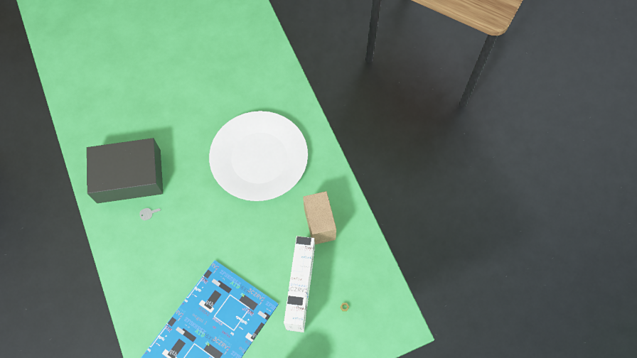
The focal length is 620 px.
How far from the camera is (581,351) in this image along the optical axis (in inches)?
74.52

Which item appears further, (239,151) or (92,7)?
(92,7)

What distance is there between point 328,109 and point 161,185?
3.162ft

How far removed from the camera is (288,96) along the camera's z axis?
1470mm

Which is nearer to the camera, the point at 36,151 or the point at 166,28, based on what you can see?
the point at 166,28

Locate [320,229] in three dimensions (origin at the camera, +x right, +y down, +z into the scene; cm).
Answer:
(0.4, 10.2, 126.2)

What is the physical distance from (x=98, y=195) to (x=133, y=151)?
0.12 meters

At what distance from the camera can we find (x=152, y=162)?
1.34 m

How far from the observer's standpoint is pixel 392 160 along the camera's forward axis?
7.007 ft

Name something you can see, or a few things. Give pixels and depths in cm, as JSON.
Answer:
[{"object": "key", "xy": [147, 213], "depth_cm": 135.7}, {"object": "box", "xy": [319, 217], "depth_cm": 127.1}, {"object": "plate", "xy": [258, 155], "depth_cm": 140.7}]

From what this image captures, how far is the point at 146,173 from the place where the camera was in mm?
1326

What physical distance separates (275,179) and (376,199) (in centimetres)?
75.8

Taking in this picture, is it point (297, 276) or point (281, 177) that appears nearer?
point (297, 276)

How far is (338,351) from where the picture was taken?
1248 millimetres

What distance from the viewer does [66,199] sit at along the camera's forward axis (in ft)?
6.84

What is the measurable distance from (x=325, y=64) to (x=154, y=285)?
1.23 metres

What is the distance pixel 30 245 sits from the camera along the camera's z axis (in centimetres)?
202.5

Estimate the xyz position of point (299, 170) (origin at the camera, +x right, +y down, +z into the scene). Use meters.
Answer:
(-0.042, -0.018, 1.378)
